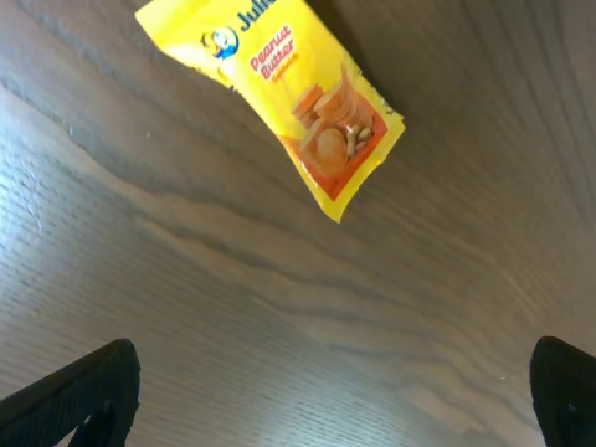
Q: From fingertips to the yellow packet, what's the distance, in cm? Round it.
A: 12 cm
